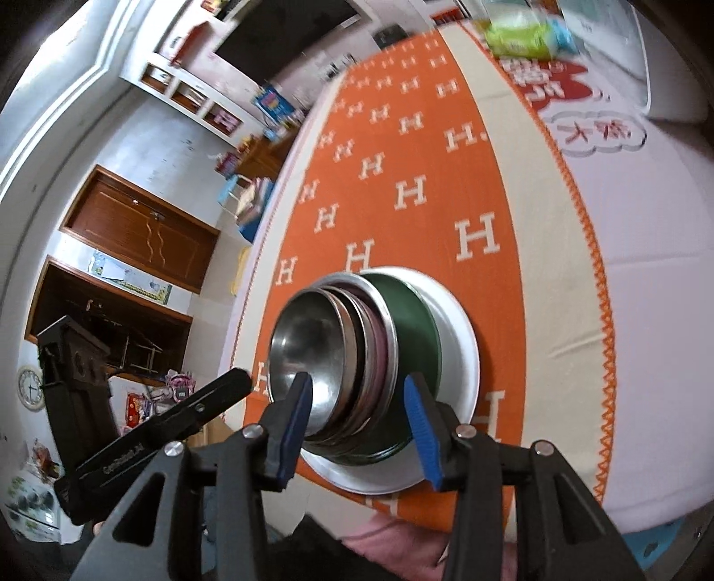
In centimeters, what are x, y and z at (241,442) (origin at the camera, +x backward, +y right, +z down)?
(-7.0, -3.5, 4.1)

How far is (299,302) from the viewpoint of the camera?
0.694ft

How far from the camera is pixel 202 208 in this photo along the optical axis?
121.98 inches

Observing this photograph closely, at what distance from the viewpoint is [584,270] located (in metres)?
0.171

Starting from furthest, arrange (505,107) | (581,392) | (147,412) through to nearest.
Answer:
(147,412) > (505,107) > (581,392)

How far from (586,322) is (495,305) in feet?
0.278

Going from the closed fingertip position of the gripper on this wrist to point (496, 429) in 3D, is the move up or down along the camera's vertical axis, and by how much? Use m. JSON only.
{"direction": "down", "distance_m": 0.059}

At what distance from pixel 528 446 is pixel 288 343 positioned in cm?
21.1

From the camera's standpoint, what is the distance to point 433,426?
0.269 feet

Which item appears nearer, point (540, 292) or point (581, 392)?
point (581, 392)

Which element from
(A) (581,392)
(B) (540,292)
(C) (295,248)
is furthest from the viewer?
(C) (295,248)

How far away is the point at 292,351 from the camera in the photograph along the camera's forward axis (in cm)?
21.4

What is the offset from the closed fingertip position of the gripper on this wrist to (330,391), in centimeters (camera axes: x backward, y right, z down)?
(-3.9, -1.9, 1.7)

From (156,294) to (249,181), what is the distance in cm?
170.7

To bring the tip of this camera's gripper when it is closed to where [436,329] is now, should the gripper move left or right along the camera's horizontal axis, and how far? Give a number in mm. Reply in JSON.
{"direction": "right", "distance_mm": 55}

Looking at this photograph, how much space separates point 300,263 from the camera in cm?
41.4

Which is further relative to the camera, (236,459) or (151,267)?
(151,267)

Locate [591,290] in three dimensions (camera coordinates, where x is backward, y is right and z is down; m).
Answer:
(-0.163, 0.191, -0.014)

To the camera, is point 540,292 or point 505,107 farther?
point 505,107

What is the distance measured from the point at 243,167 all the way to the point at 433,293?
258.3cm

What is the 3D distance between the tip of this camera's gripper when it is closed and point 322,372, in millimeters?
60

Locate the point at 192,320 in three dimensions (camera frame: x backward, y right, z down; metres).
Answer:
(-2.859, -2.007, 0.157)

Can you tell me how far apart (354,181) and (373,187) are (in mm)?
55

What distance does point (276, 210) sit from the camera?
547 millimetres

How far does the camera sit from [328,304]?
0.185 m

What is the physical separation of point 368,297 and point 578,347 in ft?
0.560

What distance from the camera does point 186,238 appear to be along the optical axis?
9.759 feet
